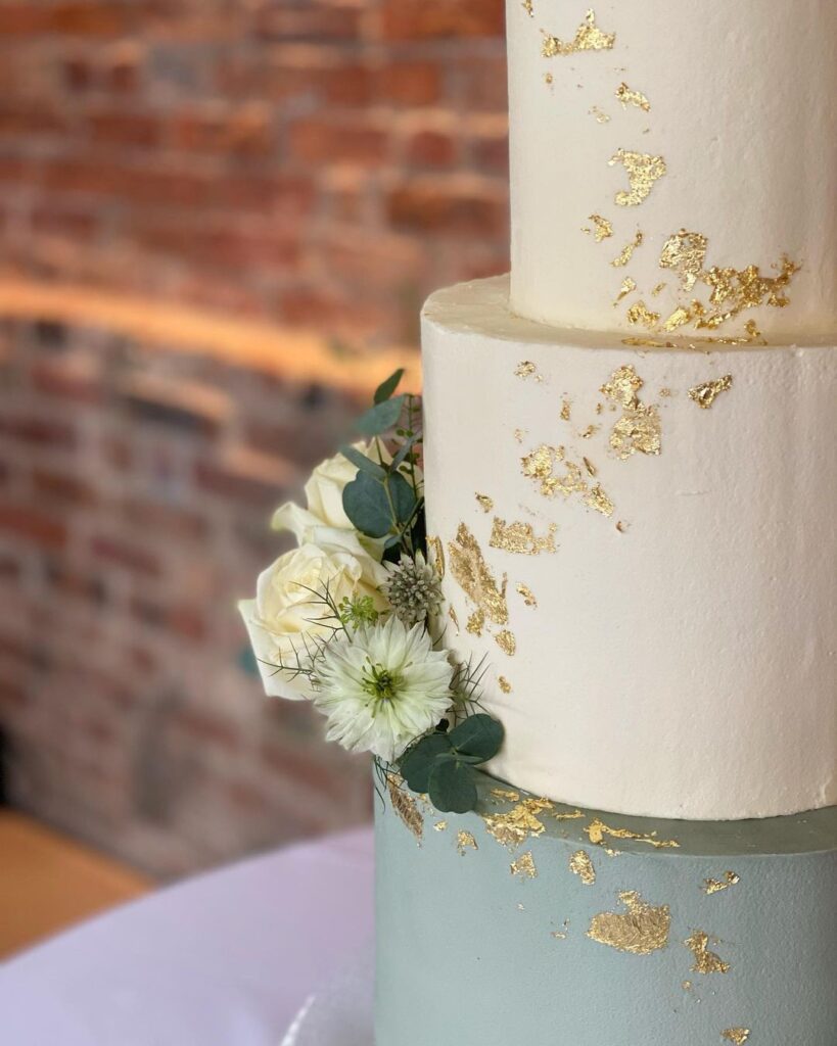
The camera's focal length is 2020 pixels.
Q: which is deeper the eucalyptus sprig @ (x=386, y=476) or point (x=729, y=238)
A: The eucalyptus sprig @ (x=386, y=476)
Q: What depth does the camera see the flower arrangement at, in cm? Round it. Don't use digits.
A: Seventy-four centimetres
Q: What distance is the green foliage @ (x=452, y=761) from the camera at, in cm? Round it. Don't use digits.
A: Seventy-one centimetres
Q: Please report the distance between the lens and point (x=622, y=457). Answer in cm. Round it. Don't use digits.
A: Sixty-seven centimetres
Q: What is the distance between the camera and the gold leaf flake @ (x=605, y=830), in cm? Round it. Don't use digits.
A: Sixty-nine centimetres
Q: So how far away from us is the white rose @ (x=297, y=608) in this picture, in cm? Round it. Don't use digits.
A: Seventy-six centimetres
